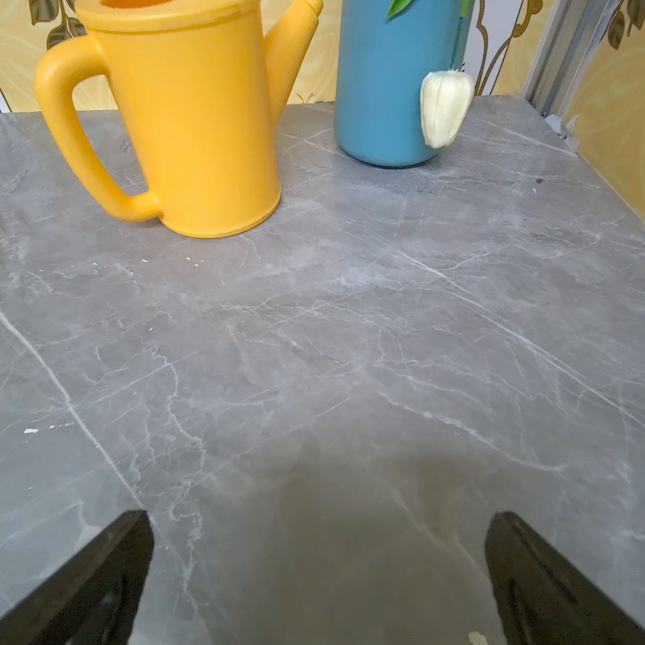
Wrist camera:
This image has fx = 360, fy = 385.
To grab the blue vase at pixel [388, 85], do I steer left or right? right
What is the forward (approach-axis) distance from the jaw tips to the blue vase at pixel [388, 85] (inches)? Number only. 9.4
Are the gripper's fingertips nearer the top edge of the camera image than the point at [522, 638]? yes
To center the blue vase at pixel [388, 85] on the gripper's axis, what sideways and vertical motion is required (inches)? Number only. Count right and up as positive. [2.2, 4.5]
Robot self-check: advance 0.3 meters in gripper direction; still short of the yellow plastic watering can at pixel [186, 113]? no
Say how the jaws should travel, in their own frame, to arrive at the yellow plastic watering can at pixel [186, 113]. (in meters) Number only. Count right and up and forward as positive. [-0.068, 0.096, 0.163]
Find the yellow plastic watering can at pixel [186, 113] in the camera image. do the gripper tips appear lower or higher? lower
